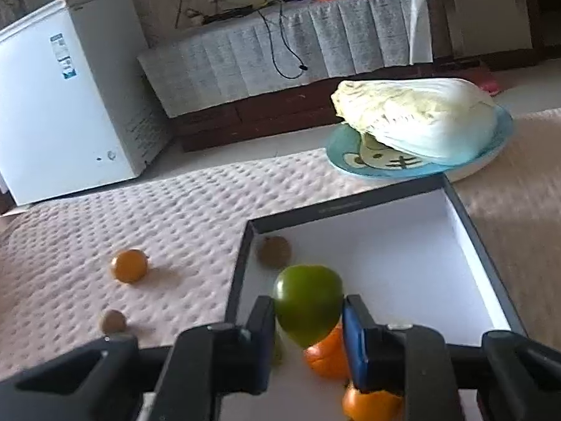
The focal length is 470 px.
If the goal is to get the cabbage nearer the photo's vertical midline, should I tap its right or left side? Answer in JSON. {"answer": "right"}
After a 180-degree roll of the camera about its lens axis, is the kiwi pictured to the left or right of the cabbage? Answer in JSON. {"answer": "right"}
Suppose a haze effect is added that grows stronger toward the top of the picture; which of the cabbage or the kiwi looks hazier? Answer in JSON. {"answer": "the cabbage"}
